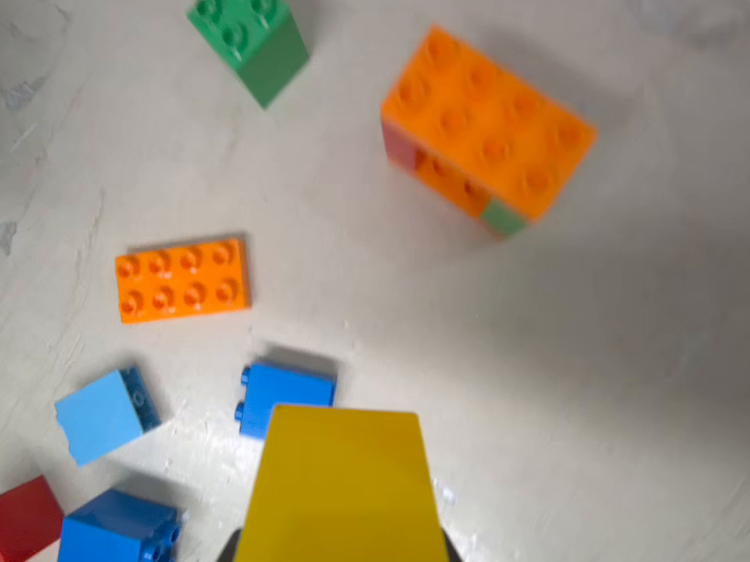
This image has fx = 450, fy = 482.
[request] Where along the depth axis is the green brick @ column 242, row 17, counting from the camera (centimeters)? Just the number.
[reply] 18.8
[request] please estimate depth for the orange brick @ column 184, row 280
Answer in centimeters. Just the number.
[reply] 21.8
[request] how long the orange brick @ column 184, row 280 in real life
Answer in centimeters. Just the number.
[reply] 6.5
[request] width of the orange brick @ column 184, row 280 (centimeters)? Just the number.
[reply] 3.1
